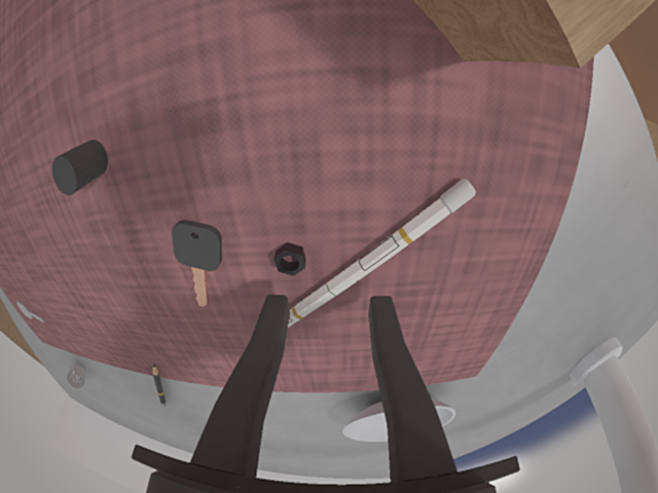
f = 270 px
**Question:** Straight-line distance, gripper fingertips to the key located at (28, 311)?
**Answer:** About 36.5 centimetres.

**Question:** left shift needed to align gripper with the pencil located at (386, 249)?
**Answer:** No.

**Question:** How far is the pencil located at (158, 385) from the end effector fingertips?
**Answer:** About 22.4 centimetres.

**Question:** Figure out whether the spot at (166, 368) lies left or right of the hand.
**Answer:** Left.

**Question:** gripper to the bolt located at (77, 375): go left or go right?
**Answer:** Left.

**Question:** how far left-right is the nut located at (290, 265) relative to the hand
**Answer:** 1.8 centimetres left.

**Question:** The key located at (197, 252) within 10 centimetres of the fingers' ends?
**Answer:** Yes.

